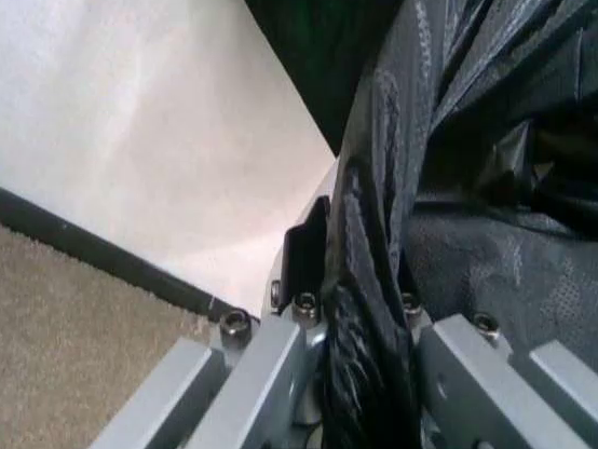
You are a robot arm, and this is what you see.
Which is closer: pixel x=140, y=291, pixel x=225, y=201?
pixel x=225, y=201
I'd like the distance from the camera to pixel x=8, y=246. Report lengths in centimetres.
roughly 43.7 cm
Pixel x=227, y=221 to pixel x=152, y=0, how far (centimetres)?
roughly 23.0 cm
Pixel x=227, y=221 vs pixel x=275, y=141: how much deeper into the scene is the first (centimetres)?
roughly 8.6 cm
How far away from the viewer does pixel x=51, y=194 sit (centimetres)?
roughly 42.1 cm
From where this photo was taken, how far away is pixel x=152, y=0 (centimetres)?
roughly 27.3 cm
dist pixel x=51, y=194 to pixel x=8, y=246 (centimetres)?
roughly 8.3 cm
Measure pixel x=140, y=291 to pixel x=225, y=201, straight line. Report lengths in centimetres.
roughly 21.9 cm
